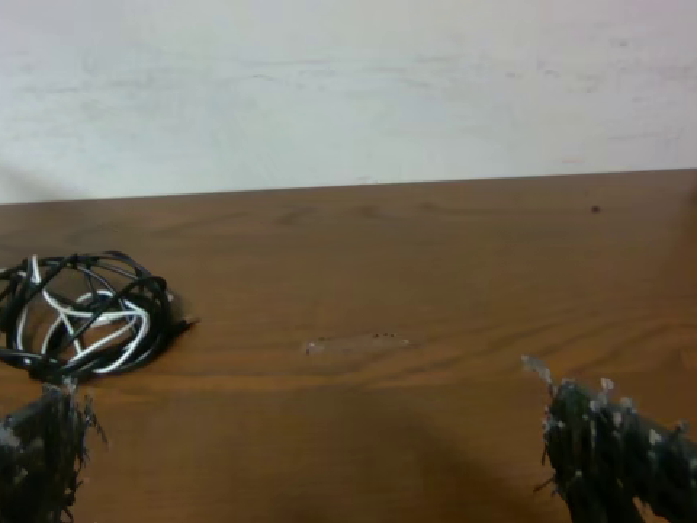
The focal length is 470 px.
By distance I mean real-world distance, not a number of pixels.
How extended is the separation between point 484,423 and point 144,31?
0.512 metres

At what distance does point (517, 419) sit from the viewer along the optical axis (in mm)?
307

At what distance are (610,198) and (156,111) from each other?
0.557 m

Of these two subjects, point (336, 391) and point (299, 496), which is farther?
point (336, 391)

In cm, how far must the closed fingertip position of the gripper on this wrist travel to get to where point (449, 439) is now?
22.2

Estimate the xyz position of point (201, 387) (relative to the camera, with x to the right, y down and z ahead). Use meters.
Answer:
(-0.103, 0.088, 0.321)

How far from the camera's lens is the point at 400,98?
1.895 feet

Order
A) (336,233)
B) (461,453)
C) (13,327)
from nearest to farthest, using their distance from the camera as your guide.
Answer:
(461,453) < (13,327) < (336,233)

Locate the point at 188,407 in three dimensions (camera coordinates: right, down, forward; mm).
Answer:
(-107, 97, 305)

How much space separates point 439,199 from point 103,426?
442mm

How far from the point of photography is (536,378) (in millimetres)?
338

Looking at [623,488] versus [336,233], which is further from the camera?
[336,233]

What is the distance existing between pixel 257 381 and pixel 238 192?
33.9 cm

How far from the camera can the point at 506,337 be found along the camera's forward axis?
1.227ft

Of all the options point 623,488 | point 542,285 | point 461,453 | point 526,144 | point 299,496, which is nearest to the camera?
point 623,488

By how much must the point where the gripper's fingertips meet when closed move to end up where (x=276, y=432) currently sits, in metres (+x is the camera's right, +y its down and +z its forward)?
(-0.036, 0.072, 0.197)

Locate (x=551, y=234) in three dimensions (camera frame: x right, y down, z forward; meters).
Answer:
(0.210, -0.028, 0.515)

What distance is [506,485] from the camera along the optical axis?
26.8 cm

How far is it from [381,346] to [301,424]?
93 mm

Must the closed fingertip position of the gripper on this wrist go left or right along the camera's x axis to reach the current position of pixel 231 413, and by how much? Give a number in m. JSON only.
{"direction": "left", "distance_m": 0.067}

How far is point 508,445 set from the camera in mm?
291

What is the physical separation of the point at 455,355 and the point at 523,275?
0.444 ft

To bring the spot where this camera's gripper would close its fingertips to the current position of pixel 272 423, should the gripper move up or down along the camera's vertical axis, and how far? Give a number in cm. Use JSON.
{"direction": "down", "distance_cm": 6.9}

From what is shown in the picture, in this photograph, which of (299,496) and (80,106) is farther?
(80,106)

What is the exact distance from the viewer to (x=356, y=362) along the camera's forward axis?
34.6cm

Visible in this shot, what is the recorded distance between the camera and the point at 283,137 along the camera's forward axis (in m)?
0.582

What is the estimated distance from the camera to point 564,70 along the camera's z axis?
1.923 feet
